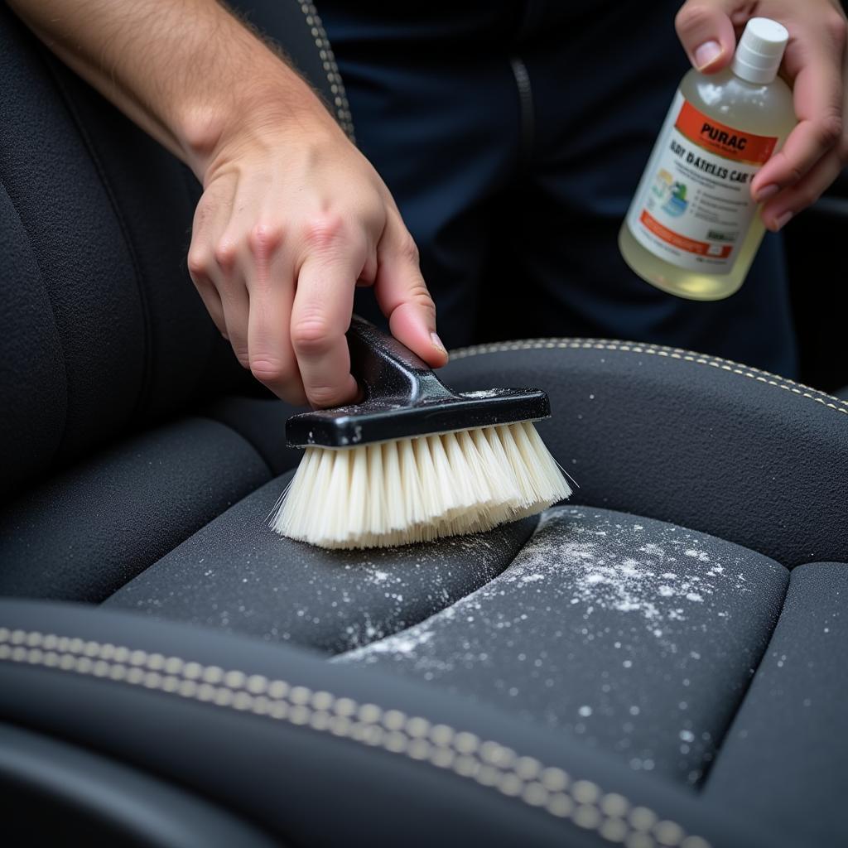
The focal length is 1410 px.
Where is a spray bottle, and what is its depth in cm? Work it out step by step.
Location: (710, 173)
Opposite edges: (667, 290), (768, 21)
Span in the image = sqrt((768 - 667)^2 + (290 - 21)^2) = 287 px
Physical span ≈ 15.9 cm
Distance from the camera = focal length * physical span / span in the image = 1410 * 15.9 / 287 = 78.1 cm
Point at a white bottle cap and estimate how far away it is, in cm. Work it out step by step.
Location: (761, 50)
Opposite edges: (748, 80), (773, 21)
Span in the image = sqrt((773 - 748)^2 + (80 - 21)^2) = 64 px
Physical span ≈ 3.4 cm
Distance from the camera = focal length * physical span / span in the image = 1410 * 3.4 / 64 = 74.9 cm
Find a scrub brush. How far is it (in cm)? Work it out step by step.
Location: (414, 455)
Opposite edges: (296, 470), (543, 445)
Span in the image = sqrt((543 - 296)^2 + (470 - 445)^2) = 248 px
Physical span ≈ 11.1 cm
Distance from the camera = focal length * physical span / span in the image = 1410 * 11.1 / 248 = 63.1 cm
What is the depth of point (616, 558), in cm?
65.0
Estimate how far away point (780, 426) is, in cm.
69.7
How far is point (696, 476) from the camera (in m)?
0.71
